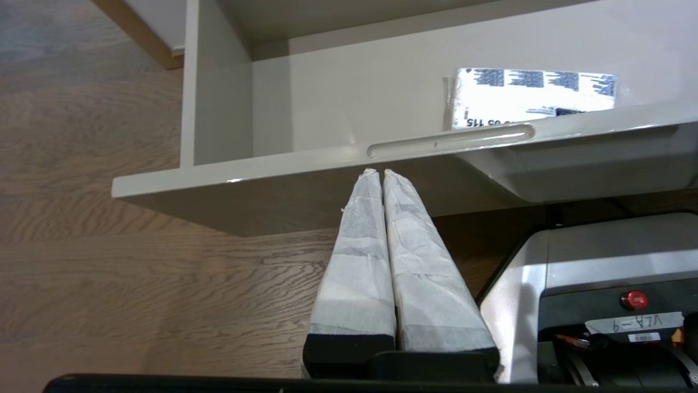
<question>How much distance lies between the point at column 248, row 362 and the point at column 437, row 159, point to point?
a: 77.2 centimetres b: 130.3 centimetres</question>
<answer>a</answer>
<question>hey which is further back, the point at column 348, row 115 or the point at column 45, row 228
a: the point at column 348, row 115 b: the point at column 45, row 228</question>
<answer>b</answer>
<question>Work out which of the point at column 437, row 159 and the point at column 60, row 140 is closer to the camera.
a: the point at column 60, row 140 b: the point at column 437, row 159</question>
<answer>b</answer>
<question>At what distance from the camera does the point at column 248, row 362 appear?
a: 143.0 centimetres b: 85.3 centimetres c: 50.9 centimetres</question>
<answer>b</answer>
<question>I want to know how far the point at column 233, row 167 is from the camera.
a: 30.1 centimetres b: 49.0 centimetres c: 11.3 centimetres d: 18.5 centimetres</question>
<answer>a</answer>
